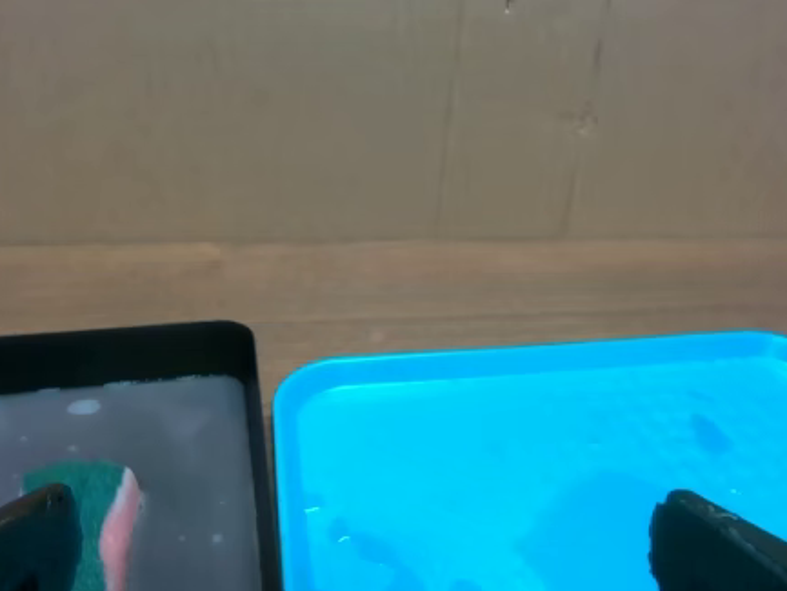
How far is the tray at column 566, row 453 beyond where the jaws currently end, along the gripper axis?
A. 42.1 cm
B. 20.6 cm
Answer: B.
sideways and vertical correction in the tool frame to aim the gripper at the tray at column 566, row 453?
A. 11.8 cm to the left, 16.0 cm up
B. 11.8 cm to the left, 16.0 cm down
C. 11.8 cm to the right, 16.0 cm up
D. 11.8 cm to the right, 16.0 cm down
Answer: D.
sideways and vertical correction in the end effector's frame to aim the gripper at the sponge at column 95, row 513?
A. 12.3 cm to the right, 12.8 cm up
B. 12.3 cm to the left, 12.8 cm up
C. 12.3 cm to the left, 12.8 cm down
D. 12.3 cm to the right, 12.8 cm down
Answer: C.
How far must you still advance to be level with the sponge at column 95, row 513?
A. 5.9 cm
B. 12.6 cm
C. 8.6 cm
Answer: B.
